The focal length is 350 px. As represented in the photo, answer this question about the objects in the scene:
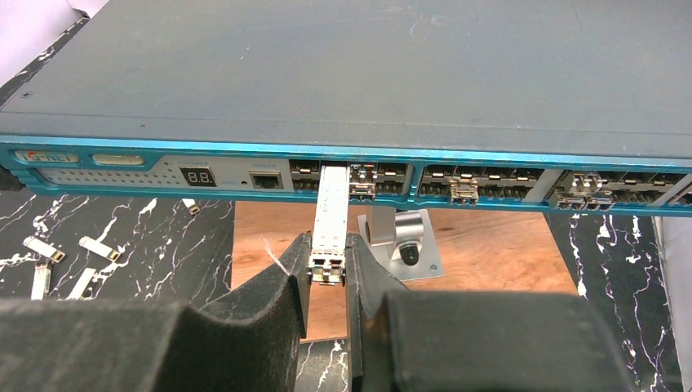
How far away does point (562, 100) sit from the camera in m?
0.18

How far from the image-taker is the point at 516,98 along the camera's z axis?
18.6cm

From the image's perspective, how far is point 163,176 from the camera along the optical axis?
18.5 centimetres

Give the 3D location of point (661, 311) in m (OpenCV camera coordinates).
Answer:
(0.409, 0.145, 0.455)

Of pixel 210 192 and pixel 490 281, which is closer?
pixel 210 192

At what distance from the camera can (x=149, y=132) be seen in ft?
0.56

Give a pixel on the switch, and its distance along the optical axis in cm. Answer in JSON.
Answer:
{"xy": [409, 82], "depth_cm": 19.4}

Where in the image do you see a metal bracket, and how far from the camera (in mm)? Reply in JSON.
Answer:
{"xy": [405, 238], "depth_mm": 420}

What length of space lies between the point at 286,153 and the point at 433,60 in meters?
0.11

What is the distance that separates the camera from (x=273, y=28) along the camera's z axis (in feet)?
0.75

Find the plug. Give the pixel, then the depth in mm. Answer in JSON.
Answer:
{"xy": [330, 214], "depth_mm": 146}

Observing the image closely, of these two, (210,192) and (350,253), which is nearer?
(350,253)

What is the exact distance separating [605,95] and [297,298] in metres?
0.20

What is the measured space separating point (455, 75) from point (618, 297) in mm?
446

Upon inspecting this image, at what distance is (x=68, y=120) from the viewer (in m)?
0.17

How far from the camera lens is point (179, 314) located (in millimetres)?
35

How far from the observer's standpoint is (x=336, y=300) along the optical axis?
43.6cm

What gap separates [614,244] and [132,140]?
23.55 inches

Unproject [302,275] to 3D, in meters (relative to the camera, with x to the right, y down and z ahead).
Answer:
(-0.013, 0.022, 0.105)

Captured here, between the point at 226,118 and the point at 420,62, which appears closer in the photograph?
the point at 226,118
